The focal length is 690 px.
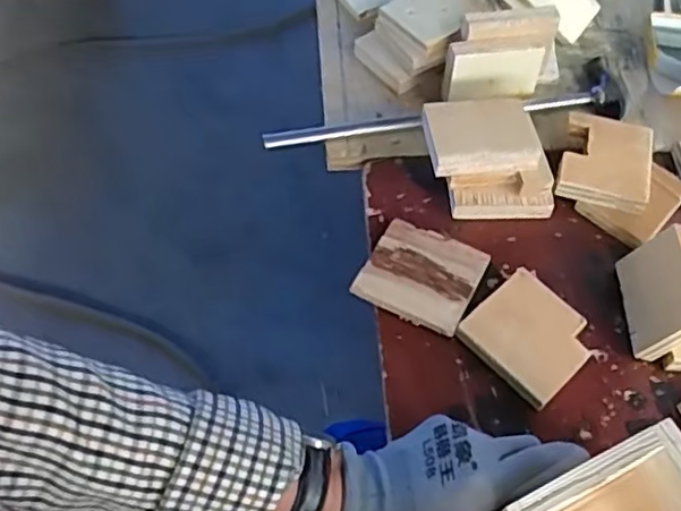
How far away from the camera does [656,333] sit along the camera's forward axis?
0.512 meters

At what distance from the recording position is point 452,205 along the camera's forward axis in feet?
1.994

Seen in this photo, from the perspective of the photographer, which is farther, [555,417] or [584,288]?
[584,288]

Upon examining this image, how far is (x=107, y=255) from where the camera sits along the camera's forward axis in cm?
140.2

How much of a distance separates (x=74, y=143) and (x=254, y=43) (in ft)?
1.355

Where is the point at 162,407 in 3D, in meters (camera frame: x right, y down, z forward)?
(-0.097, 0.084, 0.392)

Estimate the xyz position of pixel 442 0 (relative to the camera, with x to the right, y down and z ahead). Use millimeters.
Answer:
(98, -242, 658)

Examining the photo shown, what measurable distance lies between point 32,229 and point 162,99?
0.356 meters

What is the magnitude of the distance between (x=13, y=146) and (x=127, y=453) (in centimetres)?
119.4

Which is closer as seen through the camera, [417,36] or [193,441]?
[193,441]

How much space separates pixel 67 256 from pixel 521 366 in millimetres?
1092

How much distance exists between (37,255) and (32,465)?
1.110 m

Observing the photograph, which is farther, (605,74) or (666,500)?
(605,74)

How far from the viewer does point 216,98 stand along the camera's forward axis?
4.845 ft

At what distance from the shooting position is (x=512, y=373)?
0.516 m

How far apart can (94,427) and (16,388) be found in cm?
4.1

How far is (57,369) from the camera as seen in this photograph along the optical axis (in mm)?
368

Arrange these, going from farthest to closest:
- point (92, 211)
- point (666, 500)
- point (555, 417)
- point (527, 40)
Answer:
point (92, 211) → point (527, 40) → point (555, 417) → point (666, 500)

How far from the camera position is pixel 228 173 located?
1.442m

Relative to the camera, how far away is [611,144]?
0.612 meters

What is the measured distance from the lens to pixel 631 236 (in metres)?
0.595

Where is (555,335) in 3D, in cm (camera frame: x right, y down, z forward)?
(17.0, 6.4, 52.6)

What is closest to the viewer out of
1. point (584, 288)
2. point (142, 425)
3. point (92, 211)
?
point (142, 425)
